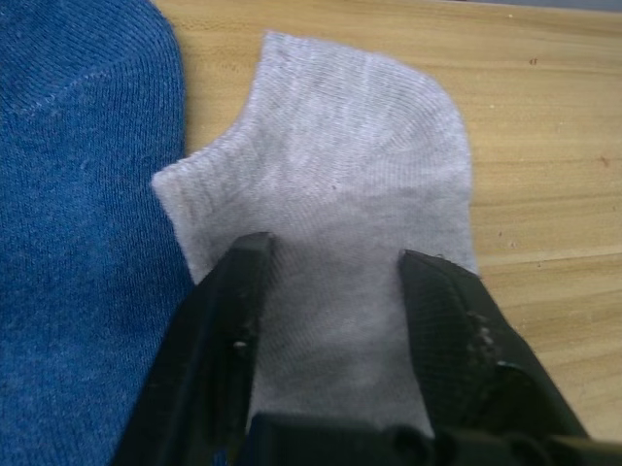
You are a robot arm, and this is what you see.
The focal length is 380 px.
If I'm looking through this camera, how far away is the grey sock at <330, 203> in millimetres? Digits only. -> 107
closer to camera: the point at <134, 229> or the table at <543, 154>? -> point at <134, 229>
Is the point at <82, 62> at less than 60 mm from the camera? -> No
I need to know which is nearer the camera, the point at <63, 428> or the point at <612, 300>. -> point at <63, 428>
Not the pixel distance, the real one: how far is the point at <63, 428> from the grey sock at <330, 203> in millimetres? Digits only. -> 87
